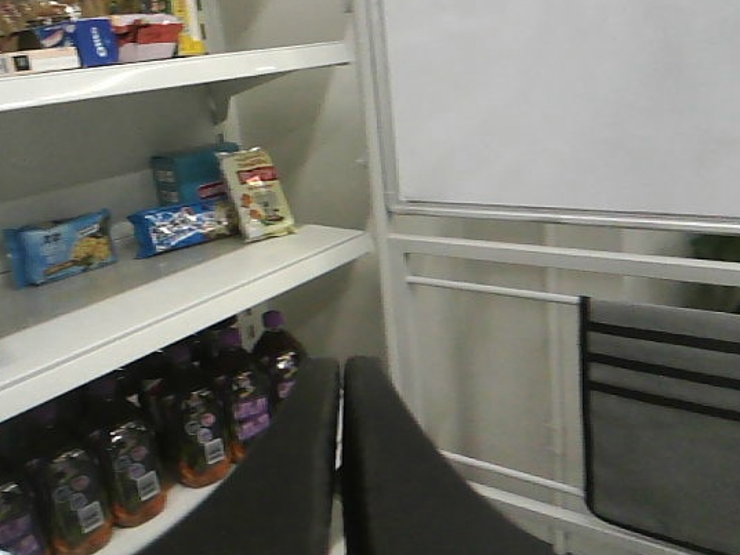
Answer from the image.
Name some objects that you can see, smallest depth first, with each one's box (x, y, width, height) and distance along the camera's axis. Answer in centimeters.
1. dark plastic bottle: [86, 373, 80, 154], 90.7 cm
2. dark plastic bottle: [170, 360, 62, 127], 97.8 cm
3. blue snack bag: [3, 208, 114, 79], 100.2 cm
4. dark plastic bottle: [214, 329, 57, 134], 101.4 cm
5. dark plastic bottle: [253, 309, 55, 101], 105.2 cm
6. blue snack bag: [127, 200, 109, 58], 112.3 cm
7. beige snack bag: [217, 148, 77, 94], 113.4 cm
8. teal box: [150, 142, 89, 64], 117.6 cm

